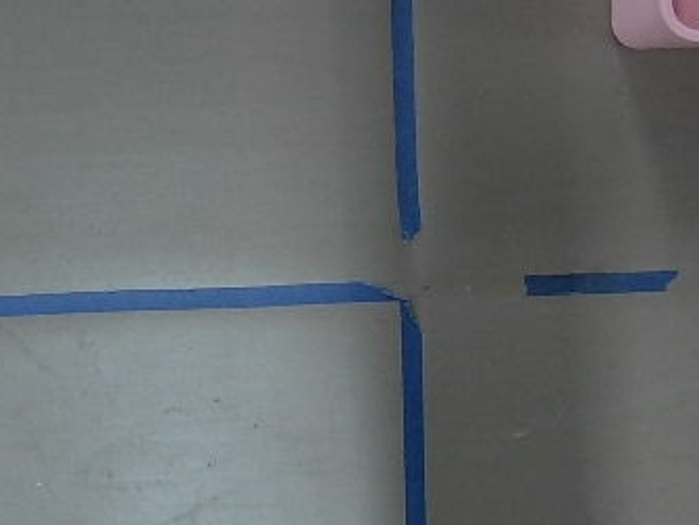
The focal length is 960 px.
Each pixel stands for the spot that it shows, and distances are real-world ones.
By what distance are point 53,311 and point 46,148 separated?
78 millimetres

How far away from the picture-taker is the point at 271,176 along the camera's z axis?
463 mm

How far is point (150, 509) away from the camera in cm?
48.1

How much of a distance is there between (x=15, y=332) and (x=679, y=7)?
0.35 meters

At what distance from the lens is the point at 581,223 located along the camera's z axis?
464mm

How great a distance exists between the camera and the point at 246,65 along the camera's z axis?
1.501 ft

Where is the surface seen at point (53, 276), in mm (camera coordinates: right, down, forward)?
(-143, 7, 469)

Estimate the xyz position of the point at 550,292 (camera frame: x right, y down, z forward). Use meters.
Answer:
(0.098, 0.015, 0.468)

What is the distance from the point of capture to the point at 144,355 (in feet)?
1.55

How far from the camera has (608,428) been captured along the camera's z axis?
18.69 inches

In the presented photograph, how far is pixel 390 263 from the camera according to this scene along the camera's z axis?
0.47 metres

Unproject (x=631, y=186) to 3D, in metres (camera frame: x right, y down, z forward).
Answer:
(0.136, -0.037, 0.462)

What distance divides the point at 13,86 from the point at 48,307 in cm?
10.5

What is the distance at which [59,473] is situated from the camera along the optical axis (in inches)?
18.87

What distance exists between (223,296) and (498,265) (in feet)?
0.44

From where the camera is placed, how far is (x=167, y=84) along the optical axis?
45.9 cm

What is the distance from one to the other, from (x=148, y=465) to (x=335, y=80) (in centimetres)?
21.0

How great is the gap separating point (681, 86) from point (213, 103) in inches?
8.76
